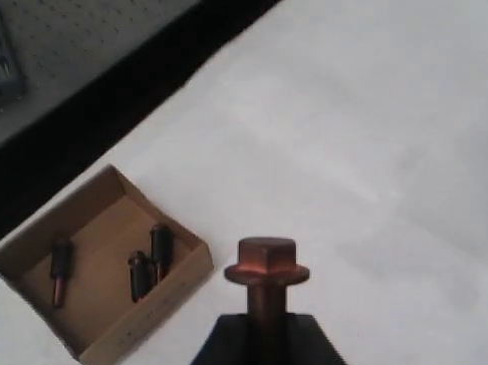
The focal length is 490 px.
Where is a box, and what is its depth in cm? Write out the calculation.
Location: (157, 305)
Edge pixels: (43, 319), (161, 212)
Apparent size = √((161 - 43)² + (319 - 212)²) = 159 px
Real size ≈ 15.1 cm
Distance from the camera = focal length · real size / apparent size = 490 · 15.1 / 159 = 46.5 cm
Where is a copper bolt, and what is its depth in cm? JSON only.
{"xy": [266, 268], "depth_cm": 10.9}
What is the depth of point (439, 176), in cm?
54.6
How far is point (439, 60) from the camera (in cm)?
63.0
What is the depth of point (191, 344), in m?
0.466
